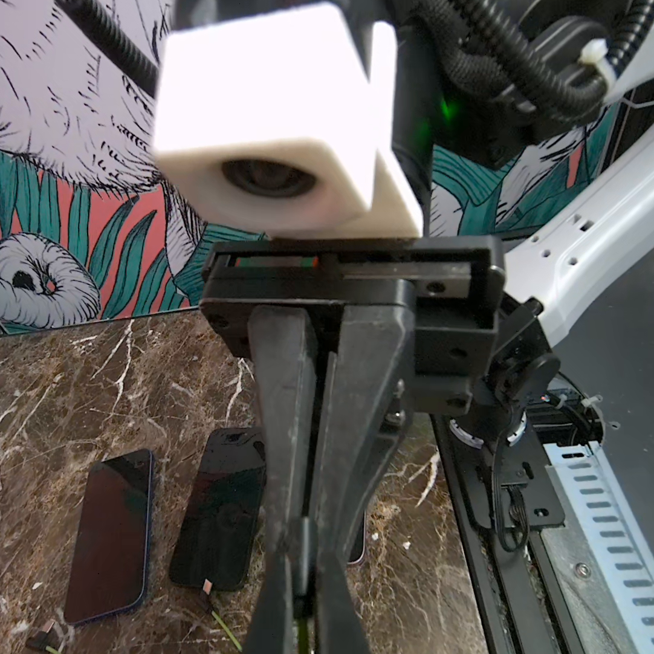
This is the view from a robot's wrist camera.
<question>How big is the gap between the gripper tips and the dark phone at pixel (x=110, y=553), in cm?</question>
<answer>35.7</answer>
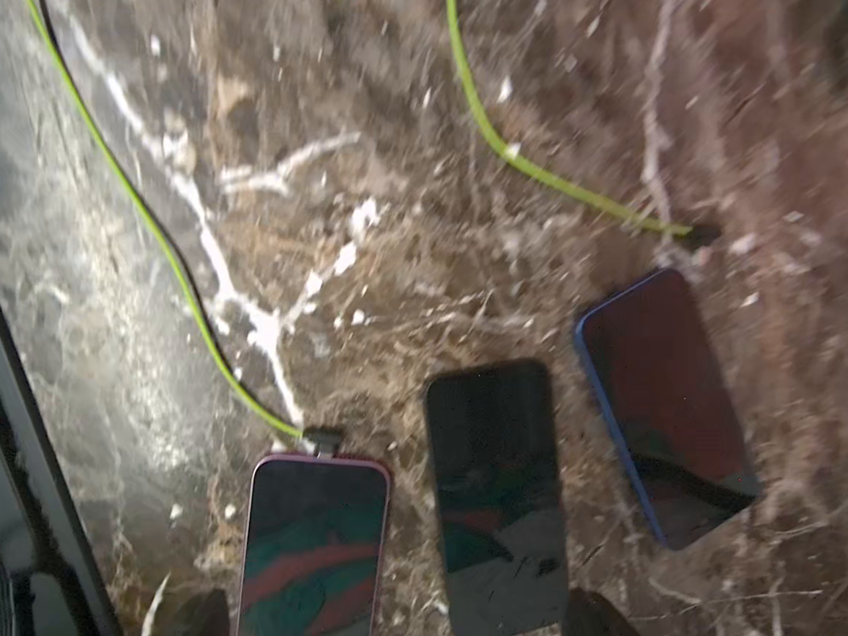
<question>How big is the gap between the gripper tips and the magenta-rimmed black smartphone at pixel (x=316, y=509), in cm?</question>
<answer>16.2</answer>
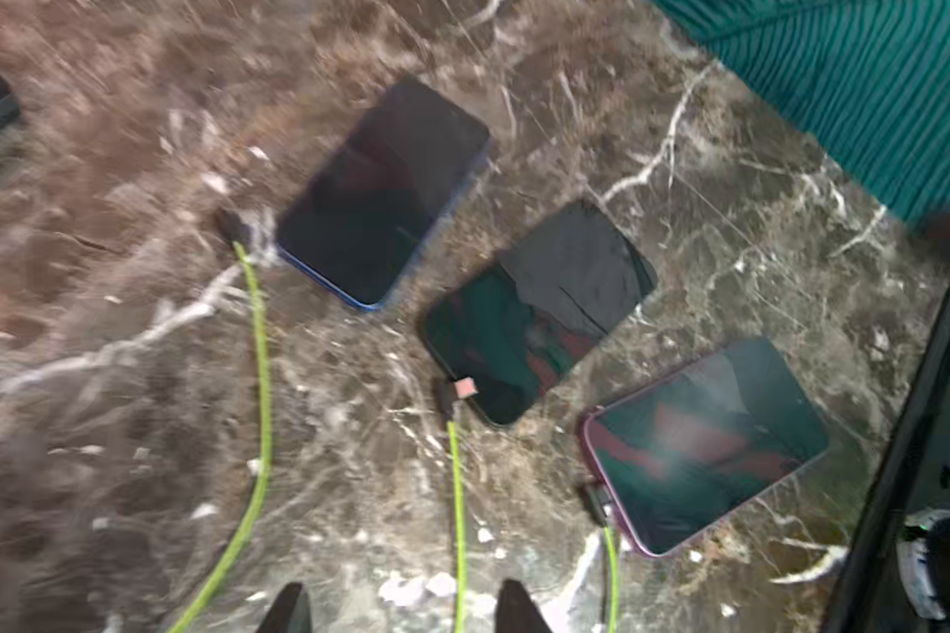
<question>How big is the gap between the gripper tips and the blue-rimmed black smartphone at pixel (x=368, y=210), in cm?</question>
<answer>22.2</answer>
